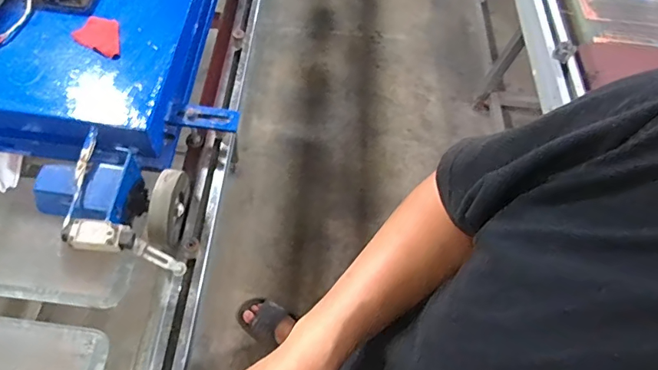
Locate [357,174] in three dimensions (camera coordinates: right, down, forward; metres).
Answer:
(0.103, -0.044, 1.740)

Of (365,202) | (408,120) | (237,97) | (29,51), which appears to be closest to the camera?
(29,51)

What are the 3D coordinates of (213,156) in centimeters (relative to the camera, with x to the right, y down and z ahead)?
(-21.0, -5.1, 76.5)

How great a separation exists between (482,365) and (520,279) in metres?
0.052

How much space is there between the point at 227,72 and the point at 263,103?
108.4cm

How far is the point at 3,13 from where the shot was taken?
684 millimetres

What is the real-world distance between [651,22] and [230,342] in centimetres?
149.0

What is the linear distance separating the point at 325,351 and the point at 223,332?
4.009 ft

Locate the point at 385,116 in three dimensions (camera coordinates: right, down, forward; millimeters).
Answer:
(243, -314, 1997)

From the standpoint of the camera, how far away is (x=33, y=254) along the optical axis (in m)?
0.655

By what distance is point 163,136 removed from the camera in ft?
2.296

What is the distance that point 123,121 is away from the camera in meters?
0.628

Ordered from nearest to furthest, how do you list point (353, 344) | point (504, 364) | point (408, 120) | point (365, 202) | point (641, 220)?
point (641, 220), point (504, 364), point (353, 344), point (365, 202), point (408, 120)

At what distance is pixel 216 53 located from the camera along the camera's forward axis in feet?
2.954

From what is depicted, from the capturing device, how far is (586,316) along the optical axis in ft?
0.696

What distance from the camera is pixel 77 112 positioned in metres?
0.620

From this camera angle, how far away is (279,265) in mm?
1595

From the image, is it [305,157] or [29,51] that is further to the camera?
[305,157]

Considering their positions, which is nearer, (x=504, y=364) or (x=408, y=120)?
(x=504, y=364)

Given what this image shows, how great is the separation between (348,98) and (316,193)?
1.853 feet

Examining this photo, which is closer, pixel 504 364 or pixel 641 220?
pixel 641 220

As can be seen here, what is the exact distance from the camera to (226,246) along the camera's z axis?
1581mm

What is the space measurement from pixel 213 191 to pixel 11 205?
0.345m
